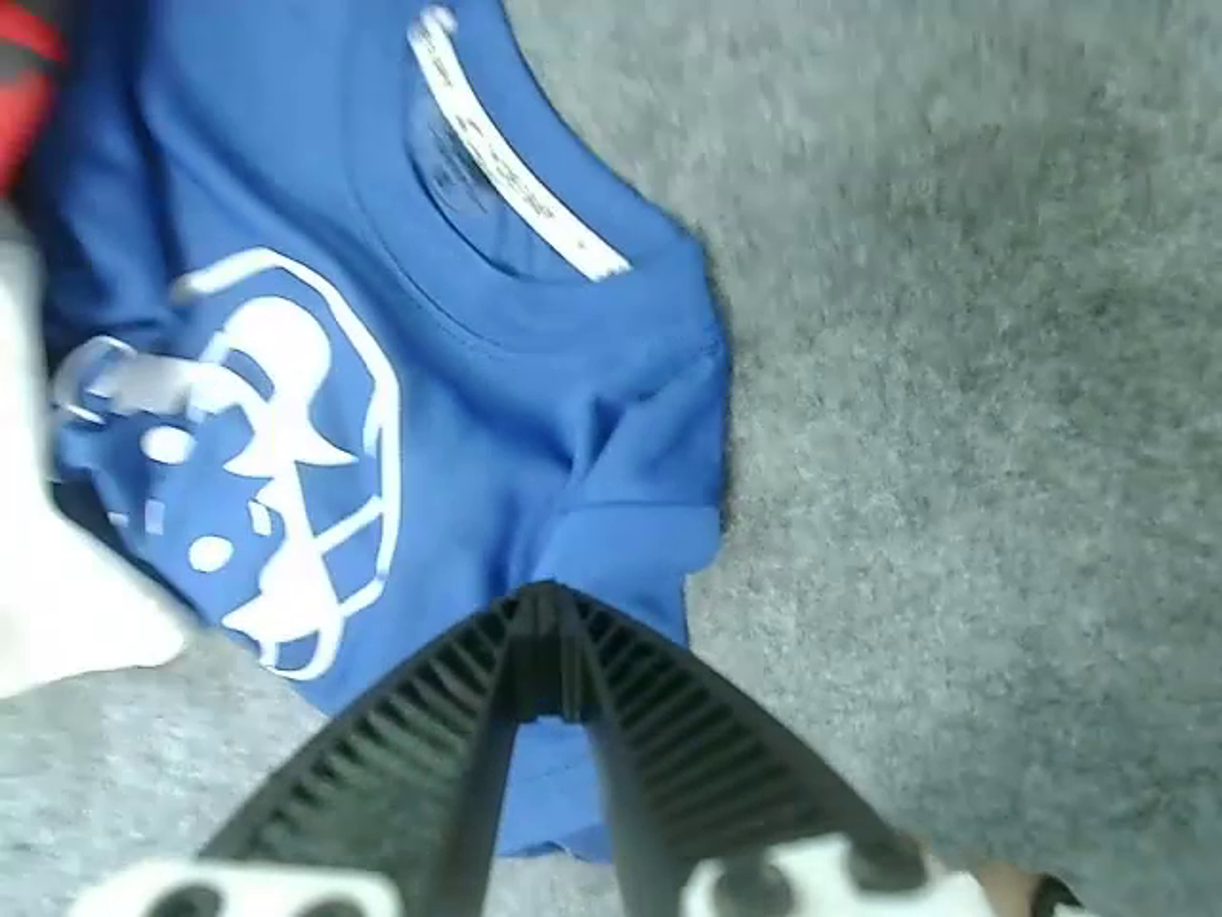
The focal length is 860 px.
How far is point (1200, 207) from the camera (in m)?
0.22
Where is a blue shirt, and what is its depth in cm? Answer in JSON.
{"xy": [499, 384], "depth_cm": 25.0}
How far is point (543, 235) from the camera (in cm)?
24.6
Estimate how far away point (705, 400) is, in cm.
23.7
